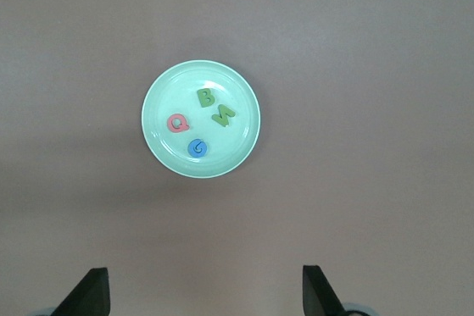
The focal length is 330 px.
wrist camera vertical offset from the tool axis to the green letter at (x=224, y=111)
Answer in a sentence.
Offset is 0.084 meters up.

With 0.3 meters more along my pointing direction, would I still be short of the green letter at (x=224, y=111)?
Yes

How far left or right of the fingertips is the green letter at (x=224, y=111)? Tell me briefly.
Around 0.009 meters to the right.

